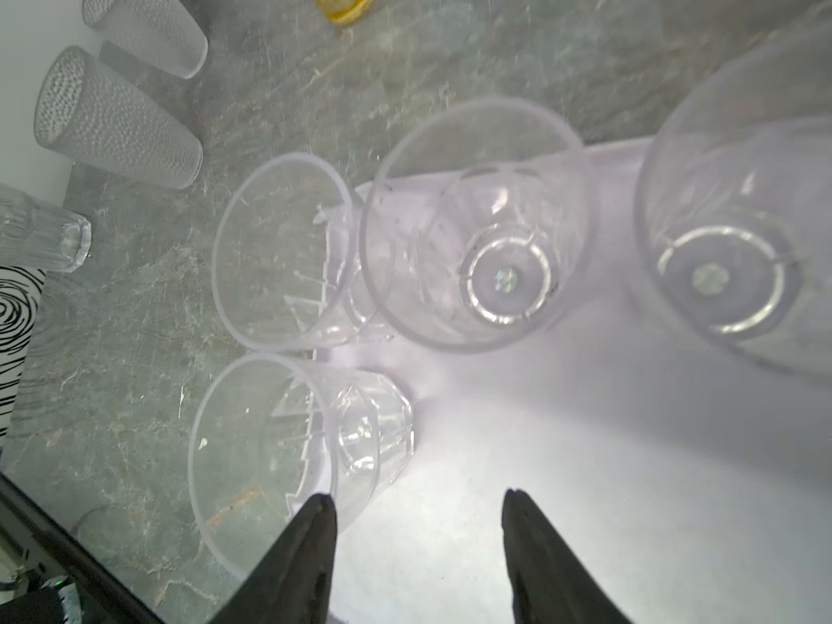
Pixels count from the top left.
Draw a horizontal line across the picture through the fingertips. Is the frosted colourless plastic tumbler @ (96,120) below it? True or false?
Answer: false
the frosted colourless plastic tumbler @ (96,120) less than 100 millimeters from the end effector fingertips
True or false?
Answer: false
